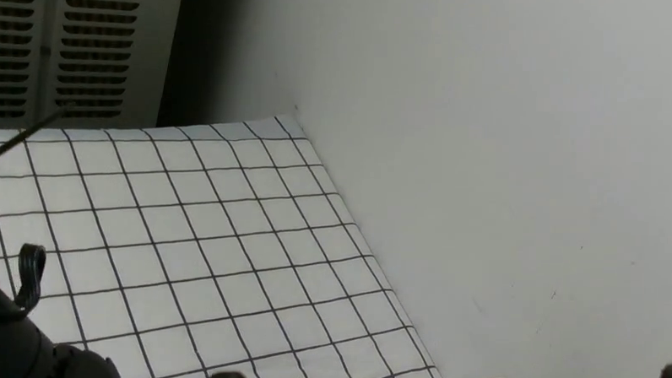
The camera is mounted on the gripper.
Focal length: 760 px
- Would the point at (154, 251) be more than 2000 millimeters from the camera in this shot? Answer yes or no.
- No.
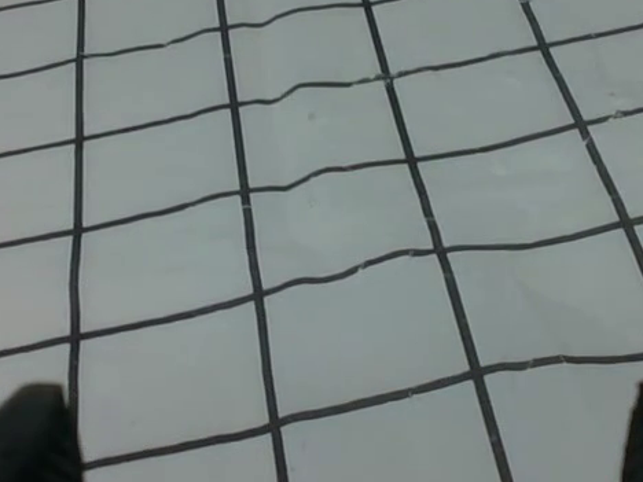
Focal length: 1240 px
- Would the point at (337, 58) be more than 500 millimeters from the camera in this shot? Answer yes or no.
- No.
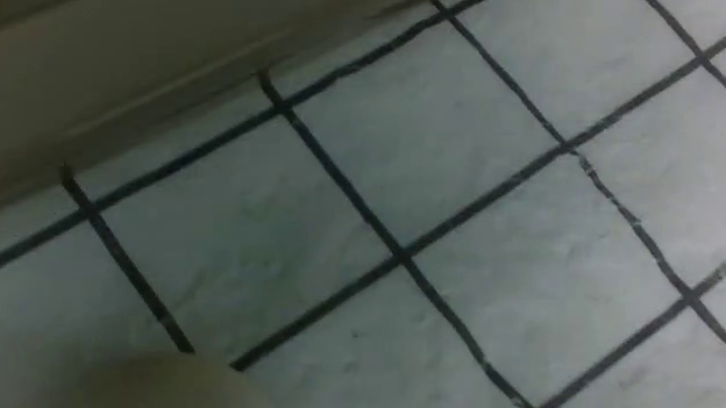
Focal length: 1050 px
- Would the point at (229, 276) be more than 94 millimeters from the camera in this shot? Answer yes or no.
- Yes.
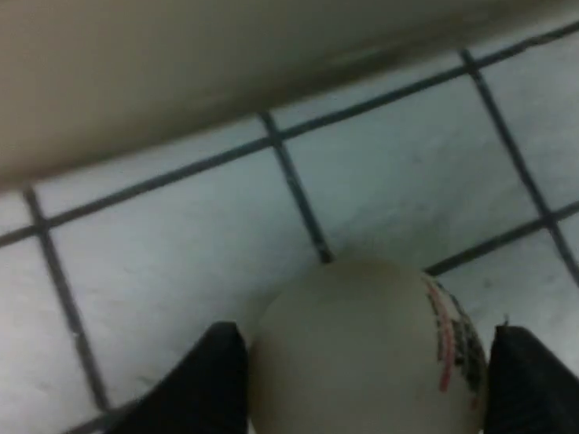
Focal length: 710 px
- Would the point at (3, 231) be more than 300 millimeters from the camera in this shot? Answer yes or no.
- No.
